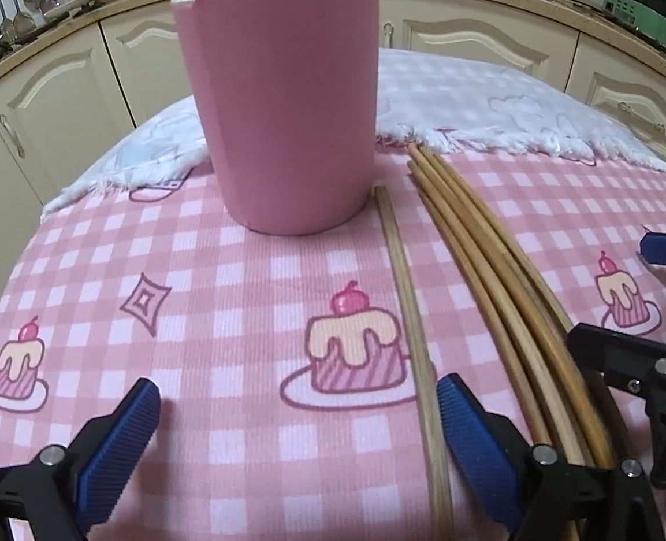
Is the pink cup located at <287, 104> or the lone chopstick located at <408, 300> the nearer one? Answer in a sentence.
It looks like the pink cup is nearer.
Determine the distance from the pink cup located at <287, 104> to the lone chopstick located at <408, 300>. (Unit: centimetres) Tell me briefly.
Looks like 9 cm.
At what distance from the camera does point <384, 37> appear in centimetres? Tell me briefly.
Depth: 62 cm.
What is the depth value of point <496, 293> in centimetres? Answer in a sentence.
The depth is 14 cm.
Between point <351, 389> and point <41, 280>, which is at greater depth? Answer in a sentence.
Point <41, 280> is deeper.
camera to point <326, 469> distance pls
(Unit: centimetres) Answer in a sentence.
It's 10 cm away.
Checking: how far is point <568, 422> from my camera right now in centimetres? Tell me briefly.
About 10 cm from the camera.
